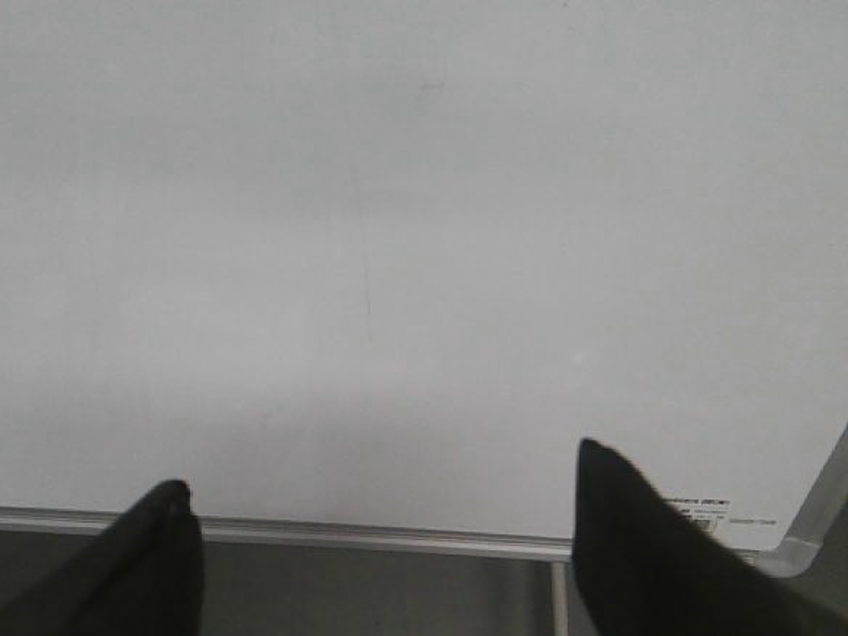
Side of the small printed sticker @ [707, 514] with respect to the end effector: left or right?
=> Right
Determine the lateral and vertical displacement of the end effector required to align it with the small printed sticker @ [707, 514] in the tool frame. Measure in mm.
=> Right by 173 mm / down by 154 mm
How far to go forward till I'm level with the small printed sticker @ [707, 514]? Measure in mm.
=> Roughly 223 mm
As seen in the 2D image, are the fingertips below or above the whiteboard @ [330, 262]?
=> Below
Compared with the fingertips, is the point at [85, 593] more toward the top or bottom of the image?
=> Bottom
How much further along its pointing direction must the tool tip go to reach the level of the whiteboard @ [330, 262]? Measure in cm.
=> Roughly 19.5 cm
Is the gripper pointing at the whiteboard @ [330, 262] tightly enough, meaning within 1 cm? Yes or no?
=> No
